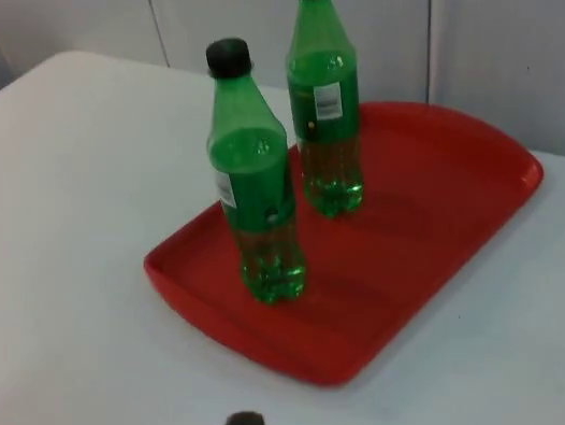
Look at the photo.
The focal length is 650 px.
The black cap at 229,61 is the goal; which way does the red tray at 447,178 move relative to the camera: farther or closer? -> closer
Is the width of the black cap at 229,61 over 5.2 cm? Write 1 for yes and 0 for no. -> 0
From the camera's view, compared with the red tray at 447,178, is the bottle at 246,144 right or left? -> left
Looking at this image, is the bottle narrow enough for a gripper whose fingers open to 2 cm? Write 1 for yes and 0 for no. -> 0
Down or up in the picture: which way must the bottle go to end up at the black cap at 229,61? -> up
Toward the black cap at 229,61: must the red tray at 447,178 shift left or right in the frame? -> left
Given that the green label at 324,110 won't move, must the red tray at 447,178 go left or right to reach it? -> left
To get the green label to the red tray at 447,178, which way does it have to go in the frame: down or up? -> down
